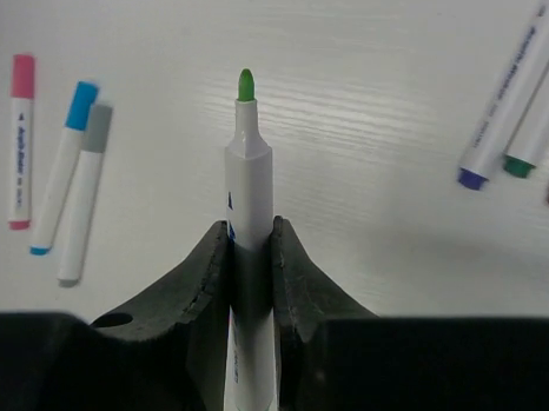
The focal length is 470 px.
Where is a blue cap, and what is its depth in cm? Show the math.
Location: (85, 94)
Edge pixels: (74, 128), (89, 82)
Size in the image = sqrt((89 - 74)^2 + (128 - 82)^2) = 48 px
True size ≈ 3.1 cm
Depth = focal length * true size / size in the image = 470 * 3.1 / 48 = 30.4 cm
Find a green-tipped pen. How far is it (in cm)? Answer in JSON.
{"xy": [250, 94], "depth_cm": 12.1}
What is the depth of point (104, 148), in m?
0.293
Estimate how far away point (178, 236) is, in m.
0.271
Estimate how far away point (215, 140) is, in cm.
26.0
